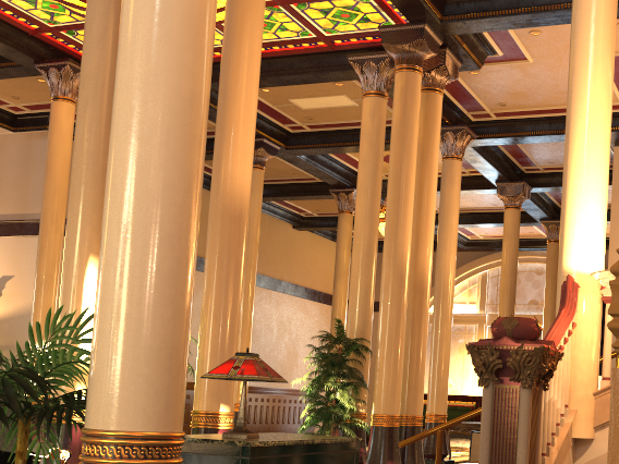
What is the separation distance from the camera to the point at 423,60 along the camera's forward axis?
1253cm

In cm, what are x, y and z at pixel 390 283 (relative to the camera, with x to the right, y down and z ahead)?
(104, 65, 1193)

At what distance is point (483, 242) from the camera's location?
2862 centimetres

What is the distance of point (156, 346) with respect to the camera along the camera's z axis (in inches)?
136

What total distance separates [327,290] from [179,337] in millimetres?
25911

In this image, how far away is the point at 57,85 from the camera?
15.0 metres

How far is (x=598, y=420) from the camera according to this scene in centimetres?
676

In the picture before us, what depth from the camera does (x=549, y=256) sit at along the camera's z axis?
928 inches

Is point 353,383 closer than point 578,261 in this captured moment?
No

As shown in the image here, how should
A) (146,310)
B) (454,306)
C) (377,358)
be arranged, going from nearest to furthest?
(146,310) < (377,358) < (454,306)

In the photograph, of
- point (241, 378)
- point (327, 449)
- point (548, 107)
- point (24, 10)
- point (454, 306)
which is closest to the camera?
point (241, 378)

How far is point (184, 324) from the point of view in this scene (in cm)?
356

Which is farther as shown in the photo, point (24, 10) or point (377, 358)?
point (24, 10)

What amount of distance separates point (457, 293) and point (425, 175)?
16976 mm

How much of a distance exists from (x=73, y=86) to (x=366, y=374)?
6.35 metres

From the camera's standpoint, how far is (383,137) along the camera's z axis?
13.5m

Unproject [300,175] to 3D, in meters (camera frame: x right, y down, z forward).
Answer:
(-0.19, -1.27, 22.37)

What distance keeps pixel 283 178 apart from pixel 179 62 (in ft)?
62.5

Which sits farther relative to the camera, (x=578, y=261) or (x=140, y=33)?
(x=578, y=261)

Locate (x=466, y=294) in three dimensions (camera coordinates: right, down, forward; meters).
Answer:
(4.95, 1.94, 29.24)

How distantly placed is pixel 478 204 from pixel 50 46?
39.8 feet

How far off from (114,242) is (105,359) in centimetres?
43

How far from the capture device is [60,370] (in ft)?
12.9
